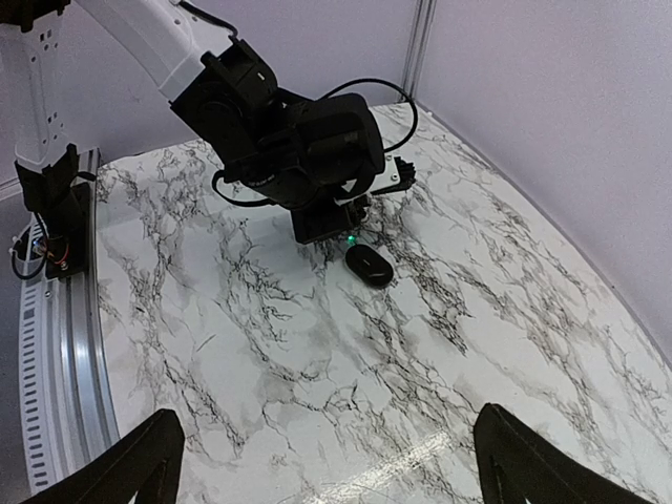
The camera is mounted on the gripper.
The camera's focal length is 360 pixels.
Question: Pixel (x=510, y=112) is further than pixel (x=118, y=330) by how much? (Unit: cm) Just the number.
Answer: 23.3

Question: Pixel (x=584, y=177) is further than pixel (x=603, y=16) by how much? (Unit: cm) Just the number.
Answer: 14.2

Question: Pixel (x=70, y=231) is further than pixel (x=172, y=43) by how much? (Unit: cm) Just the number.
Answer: 21.6

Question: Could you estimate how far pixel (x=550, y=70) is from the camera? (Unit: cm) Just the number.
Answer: 48.8

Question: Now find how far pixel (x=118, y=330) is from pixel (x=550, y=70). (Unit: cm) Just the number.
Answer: 75.4

